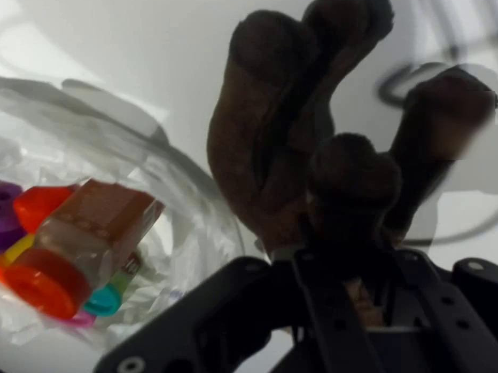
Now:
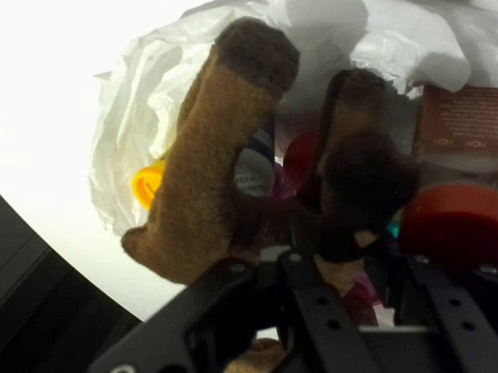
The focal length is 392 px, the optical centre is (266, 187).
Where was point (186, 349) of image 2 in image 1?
on the gripper
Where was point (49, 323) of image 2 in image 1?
out of view
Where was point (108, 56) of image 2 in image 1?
out of view
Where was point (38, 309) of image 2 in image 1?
out of view
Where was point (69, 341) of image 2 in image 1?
out of view
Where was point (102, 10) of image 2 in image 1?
out of view
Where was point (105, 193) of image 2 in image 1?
out of view
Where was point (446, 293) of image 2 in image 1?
on the gripper
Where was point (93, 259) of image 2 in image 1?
out of view
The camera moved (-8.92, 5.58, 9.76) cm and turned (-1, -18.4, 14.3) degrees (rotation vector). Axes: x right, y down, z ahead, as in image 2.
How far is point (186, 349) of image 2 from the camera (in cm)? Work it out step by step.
Same point in image 1: it moves with the camera, so can't triangulate
Depth by eye ≈ 8.8 cm
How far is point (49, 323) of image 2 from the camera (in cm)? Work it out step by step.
Same point in image 1: out of view, so can't triangulate
Depth by eye ≈ 205.9 cm
